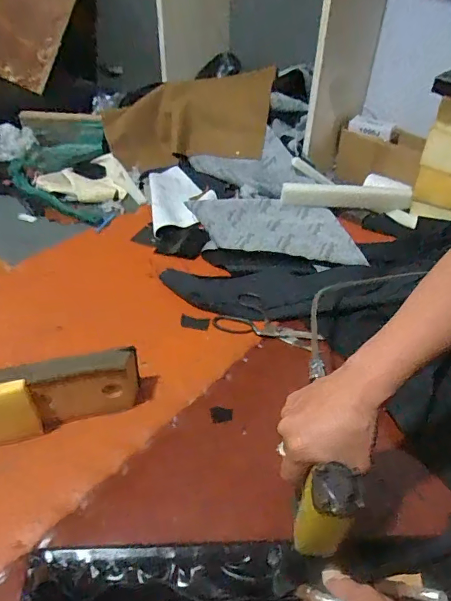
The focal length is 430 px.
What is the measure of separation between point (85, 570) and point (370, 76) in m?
1.362

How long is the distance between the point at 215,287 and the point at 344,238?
13.04 inches

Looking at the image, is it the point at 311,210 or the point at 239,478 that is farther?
the point at 311,210

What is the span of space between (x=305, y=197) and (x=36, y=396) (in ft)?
2.487

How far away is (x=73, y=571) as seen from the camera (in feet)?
1.335

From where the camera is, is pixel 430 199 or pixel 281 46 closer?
pixel 430 199

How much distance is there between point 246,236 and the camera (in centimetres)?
97.7

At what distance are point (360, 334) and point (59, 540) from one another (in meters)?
0.557

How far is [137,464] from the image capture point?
56.2 centimetres

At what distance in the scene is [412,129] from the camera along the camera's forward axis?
1.226m

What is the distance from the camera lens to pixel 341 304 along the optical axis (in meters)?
0.798

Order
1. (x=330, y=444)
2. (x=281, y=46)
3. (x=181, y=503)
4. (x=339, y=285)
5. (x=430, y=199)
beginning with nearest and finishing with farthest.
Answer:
(x=330, y=444)
(x=181, y=503)
(x=339, y=285)
(x=430, y=199)
(x=281, y=46)

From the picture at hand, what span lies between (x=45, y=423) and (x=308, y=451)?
37.7 centimetres

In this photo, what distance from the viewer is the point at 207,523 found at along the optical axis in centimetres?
50.0

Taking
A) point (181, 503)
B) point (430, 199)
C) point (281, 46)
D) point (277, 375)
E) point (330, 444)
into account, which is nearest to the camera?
point (330, 444)

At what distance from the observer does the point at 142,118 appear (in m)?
1.217

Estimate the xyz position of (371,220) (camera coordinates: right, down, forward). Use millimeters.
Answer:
(375, -197, 1072)

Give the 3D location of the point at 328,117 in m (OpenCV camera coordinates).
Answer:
(0.298, -0.498, 1.225)

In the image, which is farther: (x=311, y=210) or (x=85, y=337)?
(x=311, y=210)

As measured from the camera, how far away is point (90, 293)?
81.2 cm

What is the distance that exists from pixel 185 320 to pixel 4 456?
13.47 inches

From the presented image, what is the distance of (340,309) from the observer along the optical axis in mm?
793

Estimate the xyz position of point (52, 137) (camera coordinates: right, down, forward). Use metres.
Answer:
(-0.425, -0.403, 1.221)
